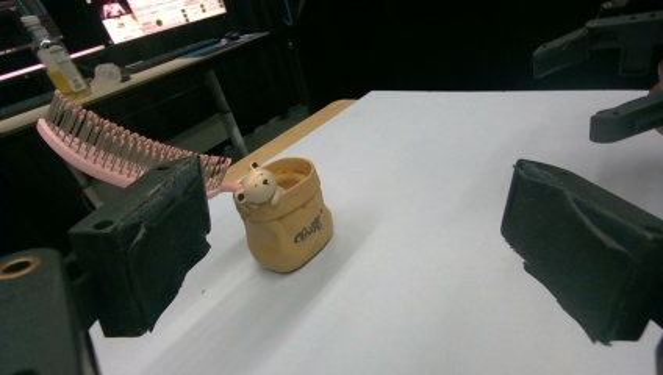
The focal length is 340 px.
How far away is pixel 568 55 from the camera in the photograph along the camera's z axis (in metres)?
0.274

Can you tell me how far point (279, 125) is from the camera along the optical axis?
2510 mm

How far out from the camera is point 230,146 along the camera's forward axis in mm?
2357

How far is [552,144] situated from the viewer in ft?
1.261

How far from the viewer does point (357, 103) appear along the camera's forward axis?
65.6 centimetres

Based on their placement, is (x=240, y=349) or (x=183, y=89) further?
(x=183, y=89)

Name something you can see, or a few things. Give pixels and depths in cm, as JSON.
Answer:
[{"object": "cup", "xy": [286, 225], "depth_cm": 28.6}, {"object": "brush", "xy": [110, 149], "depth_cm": 21.0}, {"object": "bear", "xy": [258, 189], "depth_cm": 25.9}]

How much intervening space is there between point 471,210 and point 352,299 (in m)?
0.146

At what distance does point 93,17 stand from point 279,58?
4.155ft

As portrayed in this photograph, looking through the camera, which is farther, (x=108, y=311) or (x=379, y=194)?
(x=379, y=194)

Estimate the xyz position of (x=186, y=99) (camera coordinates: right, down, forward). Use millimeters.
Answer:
(-752, -461, 1756)

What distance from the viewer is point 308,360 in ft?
0.768

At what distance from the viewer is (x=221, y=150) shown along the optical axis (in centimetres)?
231.4

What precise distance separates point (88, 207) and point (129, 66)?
0.644 metres

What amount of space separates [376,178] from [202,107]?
166.2 cm

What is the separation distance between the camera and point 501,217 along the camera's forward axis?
30.6 cm

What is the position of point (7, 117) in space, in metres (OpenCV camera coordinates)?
(-1.050, -0.226, 1.091)

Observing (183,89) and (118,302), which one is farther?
(183,89)
